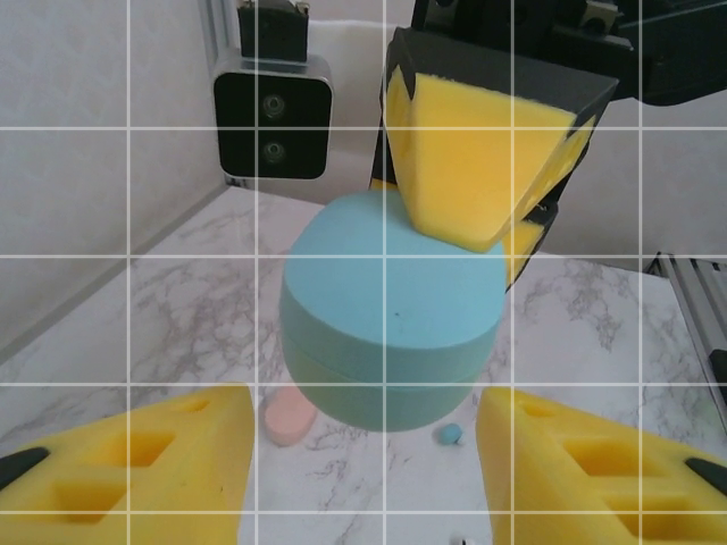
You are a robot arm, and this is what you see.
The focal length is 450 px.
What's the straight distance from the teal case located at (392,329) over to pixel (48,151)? About 56.1cm.
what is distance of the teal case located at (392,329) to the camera 6.5cm from the camera.
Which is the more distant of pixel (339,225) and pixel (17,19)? Pixel (17,19) is deeper.
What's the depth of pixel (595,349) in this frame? Depth: 51.0cm.
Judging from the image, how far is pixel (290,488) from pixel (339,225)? ~34.0cm
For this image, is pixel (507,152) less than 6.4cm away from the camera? nope
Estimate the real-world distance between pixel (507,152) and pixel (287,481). About 35.4cm.
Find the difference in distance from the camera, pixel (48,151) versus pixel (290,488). Just about 11.8cm.
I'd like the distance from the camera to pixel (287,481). 36.9cm.
